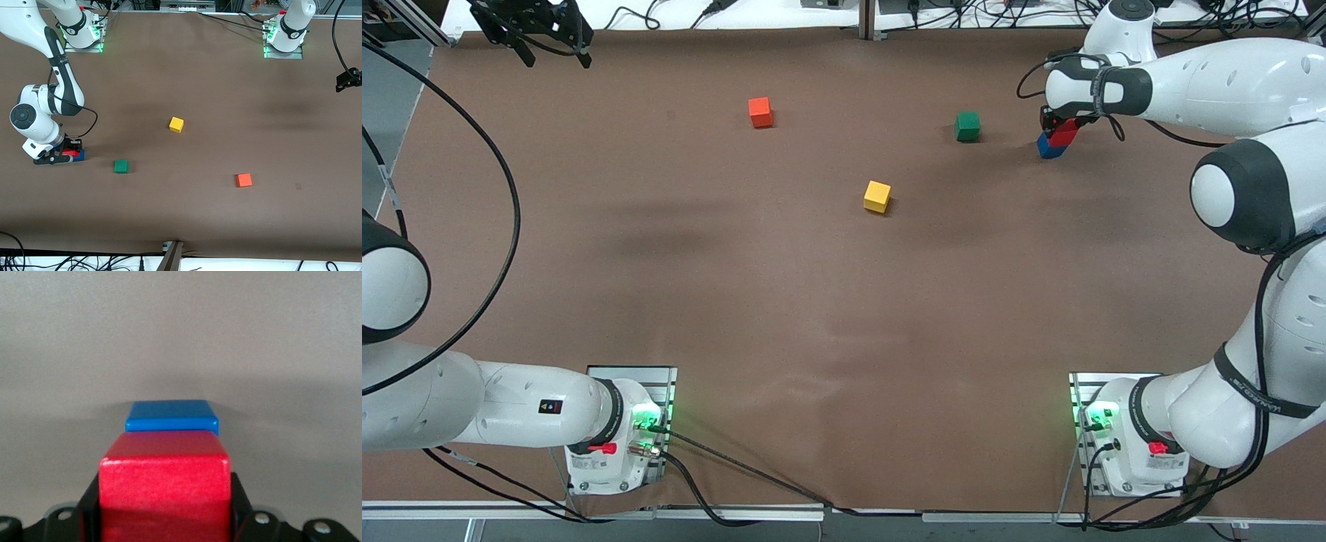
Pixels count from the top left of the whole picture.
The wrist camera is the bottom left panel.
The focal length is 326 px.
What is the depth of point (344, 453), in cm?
23.0
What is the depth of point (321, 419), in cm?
22.6
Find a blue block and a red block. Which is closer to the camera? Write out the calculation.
Blue block: at (171, 415), depth ≈ 18.3 cm
Red block: at (165, 503), depth ≈ 13.0 cm
Comparison: 13.0 < 18.3
Closer: red block
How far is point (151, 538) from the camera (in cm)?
13.0
